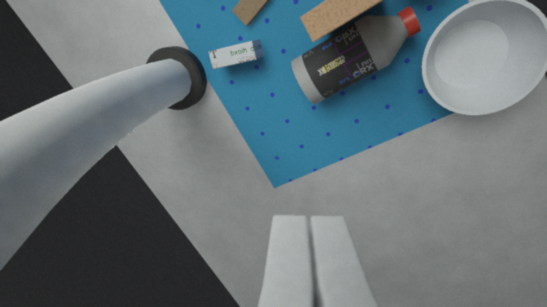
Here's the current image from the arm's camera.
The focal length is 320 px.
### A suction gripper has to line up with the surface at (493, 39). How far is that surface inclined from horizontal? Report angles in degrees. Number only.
0

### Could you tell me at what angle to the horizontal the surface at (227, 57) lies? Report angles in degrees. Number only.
0

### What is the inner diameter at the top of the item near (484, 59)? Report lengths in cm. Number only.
11

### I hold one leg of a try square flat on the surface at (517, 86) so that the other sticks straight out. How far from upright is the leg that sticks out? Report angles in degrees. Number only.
70

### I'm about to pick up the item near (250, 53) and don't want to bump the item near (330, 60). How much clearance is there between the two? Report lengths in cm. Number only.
4

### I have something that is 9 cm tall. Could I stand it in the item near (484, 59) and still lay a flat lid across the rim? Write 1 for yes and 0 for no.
0

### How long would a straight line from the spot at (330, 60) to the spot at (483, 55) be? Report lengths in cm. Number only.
18

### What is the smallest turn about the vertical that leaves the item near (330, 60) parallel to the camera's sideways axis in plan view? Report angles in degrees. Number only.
32

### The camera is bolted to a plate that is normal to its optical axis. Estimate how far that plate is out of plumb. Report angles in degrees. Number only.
64

